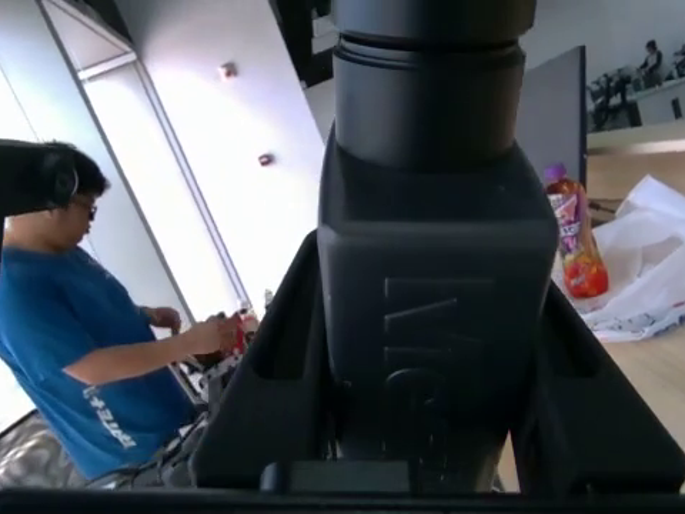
Point (209, 39) lies at roughly 3720 mm from the camera.
Point (480, 174) lies at a distance from point (298, 187) of about 3889 mm.
As the crow flies, point (356, 273) to point (209, 39) is 4158 mm.
The range from the camera to point (298, 187) is 3904 mm.
The depth of point (510, 189) is 70 mm.
Point (548, 377) is at a depth of 78 mm.
The distance between the lens and point (206, 184) is 3889 mm.
